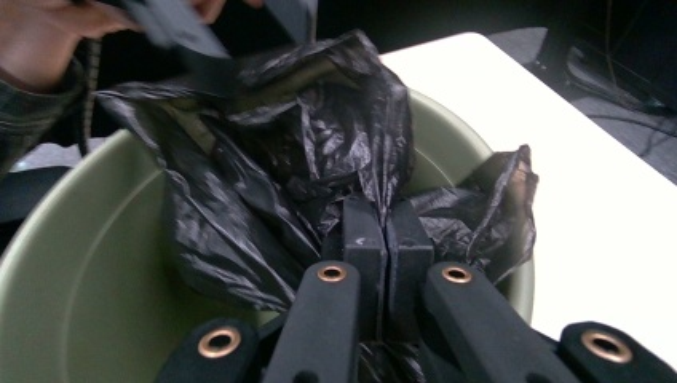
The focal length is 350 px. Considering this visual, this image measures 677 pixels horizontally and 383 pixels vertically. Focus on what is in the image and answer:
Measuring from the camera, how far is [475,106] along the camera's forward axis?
0.473 metres

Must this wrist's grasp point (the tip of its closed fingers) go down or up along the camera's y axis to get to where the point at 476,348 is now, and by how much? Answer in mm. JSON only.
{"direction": "down", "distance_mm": 18}

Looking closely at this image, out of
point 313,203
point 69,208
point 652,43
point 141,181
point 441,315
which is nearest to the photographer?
point 441,315

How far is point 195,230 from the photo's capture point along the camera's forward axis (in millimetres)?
134

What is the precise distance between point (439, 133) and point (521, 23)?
1594mm

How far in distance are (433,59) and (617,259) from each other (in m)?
0.373

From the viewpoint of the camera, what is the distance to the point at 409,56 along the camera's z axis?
1.849 feet

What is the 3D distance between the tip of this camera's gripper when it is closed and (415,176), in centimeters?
10.4

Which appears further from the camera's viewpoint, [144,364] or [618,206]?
[618,206]

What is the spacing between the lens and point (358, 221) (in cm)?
9.0

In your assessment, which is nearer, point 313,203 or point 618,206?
point 313,203

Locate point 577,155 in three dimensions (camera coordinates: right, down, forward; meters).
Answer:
(0.279, -0.042, 0.402)

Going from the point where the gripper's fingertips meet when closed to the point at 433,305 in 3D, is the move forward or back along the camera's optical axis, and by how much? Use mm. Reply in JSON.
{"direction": "back", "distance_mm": 45}

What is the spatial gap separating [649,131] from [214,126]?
5.574ft

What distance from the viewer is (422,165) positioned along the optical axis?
201 millimetres

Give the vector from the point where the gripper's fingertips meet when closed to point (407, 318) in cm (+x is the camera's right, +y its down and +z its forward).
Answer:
(0.8, 2.3, -3.1)

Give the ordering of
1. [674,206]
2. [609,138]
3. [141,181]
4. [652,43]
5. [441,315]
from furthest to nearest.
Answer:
1. [652,43]
2. [609,138]
3. [674,206]
4. [141,181]
5. [441,315]

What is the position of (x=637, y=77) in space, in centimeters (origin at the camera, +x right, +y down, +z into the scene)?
(114.5, -43.6, 131.7)

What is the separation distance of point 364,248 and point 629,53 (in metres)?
1.720

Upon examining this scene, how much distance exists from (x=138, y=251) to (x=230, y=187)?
0.101m

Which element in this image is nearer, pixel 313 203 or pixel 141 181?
pixel 313 203

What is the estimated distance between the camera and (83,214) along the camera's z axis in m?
0.174

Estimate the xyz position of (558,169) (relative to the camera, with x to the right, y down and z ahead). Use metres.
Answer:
(0.250, -0.024, 0.392)

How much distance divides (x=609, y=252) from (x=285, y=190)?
0.340 meters

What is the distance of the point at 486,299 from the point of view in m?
0.063

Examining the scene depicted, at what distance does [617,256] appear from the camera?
12.73 inches

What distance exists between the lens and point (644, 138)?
1.286 m
